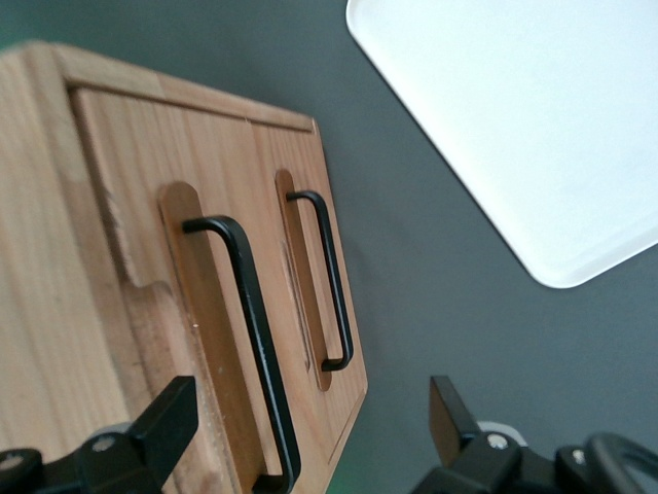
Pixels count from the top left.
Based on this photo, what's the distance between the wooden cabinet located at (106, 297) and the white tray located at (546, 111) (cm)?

About 40.1 cm.

